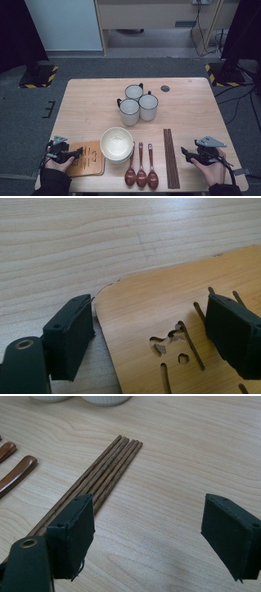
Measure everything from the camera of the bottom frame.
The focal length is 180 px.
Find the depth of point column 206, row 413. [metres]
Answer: It's 0.241 metres away.
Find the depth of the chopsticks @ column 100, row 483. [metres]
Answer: It's 0.174 metres away.
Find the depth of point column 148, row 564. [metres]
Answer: It's 0.133 metres away.
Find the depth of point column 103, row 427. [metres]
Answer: It's 0.230 metres away.
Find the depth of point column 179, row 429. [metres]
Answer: It's 0.222 metres away.
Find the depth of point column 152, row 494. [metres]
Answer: It's 0.169 metres away.
